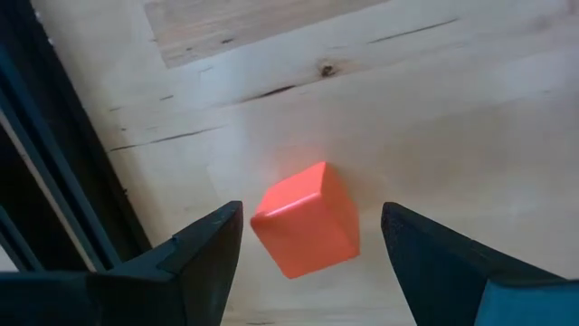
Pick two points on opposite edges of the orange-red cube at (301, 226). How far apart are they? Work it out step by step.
Actual span: about 4.1 cm
Edges: (264, 245), (353, 201)
Span in the image = sqrt((353 - 264)^2 + (245 - 201)^2) = 99 px
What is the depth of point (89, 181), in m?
0.134
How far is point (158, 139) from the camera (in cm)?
13.5
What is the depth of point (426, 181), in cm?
11.7
